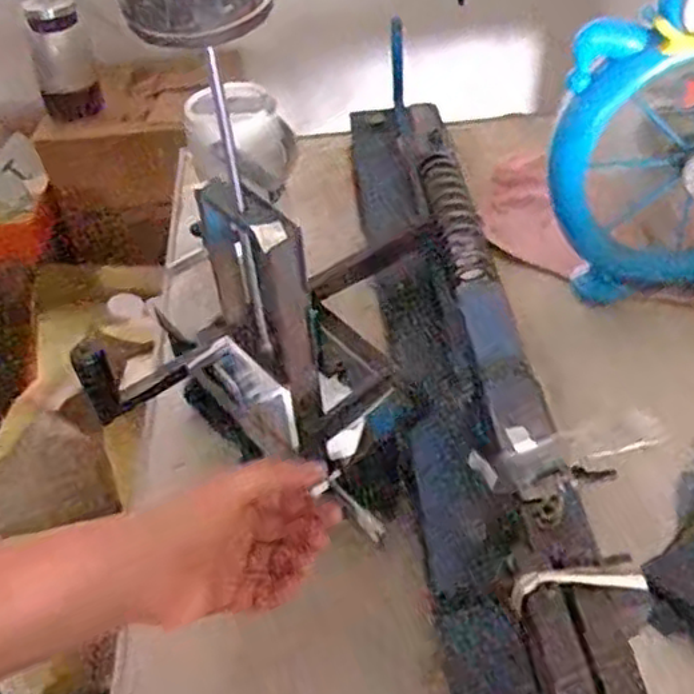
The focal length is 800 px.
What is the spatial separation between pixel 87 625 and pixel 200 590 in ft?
0.197

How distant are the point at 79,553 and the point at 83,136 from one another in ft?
2.820

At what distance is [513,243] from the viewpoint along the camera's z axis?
76.0 cm

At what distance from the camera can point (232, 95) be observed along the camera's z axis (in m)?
0.694

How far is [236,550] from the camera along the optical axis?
46.4 cm

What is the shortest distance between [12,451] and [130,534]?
0.959ft

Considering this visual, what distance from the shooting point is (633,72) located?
1.860ft

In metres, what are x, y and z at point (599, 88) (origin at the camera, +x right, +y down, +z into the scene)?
(0.194, -0.198, 0.580)

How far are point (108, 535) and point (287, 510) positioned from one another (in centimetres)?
10.0

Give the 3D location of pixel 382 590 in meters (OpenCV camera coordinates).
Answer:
(0.025, 0.156, 0.563)

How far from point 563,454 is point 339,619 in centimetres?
22.4

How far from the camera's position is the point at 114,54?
127.4 centimetres

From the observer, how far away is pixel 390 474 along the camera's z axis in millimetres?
572

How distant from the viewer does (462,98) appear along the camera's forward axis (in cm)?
139.3

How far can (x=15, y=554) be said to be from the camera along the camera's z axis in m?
0.424

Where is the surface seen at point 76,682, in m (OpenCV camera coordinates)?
(-0.190, 0.231, 0.620)

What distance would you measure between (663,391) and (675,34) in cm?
28.9

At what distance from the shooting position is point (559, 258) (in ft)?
2.472
